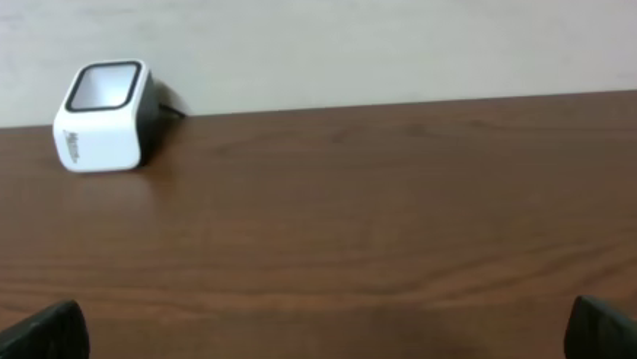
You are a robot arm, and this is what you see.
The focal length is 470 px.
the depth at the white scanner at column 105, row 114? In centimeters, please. 47.3
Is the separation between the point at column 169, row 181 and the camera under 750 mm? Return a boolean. True
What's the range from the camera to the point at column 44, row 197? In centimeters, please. 46.3
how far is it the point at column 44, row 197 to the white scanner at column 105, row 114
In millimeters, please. 100
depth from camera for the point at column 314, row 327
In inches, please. 12.0
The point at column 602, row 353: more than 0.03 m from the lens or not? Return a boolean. True
